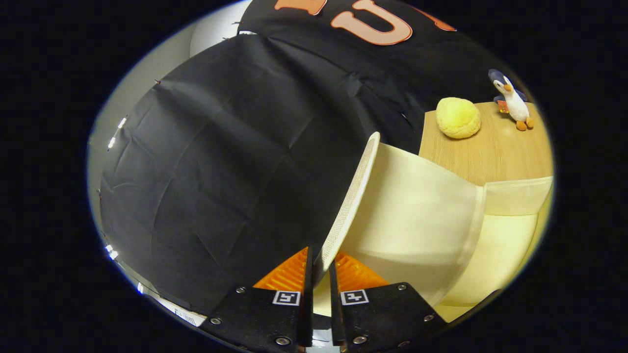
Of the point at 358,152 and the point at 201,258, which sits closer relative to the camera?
the point at 201,258

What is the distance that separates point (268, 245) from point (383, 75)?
1.098m

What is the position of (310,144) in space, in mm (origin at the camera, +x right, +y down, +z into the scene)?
(-42, -194, 688)

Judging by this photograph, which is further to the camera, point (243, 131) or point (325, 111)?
point (325, 111)

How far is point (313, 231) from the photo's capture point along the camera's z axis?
0.698m

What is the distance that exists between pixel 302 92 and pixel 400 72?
1.680 feet

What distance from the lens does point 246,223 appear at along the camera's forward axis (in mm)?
574

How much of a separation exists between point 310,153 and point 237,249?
0.569 metres

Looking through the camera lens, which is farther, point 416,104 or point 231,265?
point 416,104

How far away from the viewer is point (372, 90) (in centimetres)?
72.4

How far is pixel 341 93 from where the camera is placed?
726 mm

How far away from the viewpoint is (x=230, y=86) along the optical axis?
0.514 metres

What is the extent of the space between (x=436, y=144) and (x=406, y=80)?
434mm

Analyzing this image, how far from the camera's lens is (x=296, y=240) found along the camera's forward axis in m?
0.663

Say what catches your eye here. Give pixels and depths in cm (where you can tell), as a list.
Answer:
- storage box lid (351, 201)
- small penguin toy (512, 100)
- yellow plush ball (458, 117)
- wooden tabletop (485, 152)
- cream storage box (510, 196)
- black cloth wall (221, 162): 53.1 cm

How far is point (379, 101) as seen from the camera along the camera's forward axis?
75.4 cm

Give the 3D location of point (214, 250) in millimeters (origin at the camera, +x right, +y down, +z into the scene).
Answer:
(-438, 324, 508)

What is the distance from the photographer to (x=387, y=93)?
0.708 metres
